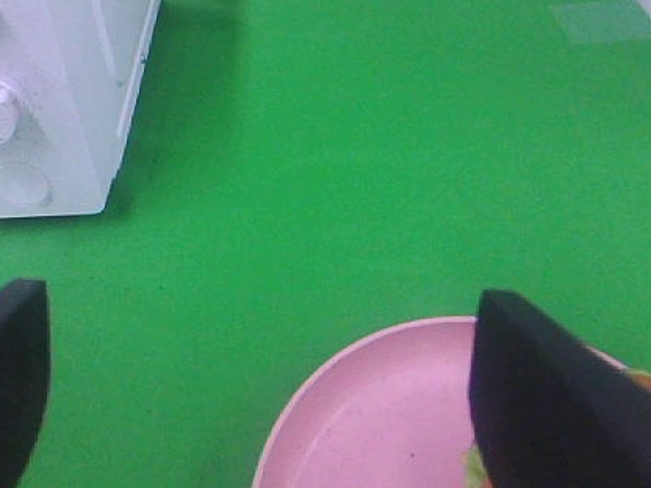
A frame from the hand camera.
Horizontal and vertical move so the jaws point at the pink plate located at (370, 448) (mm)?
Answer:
Right by 52mm; down by 196mm
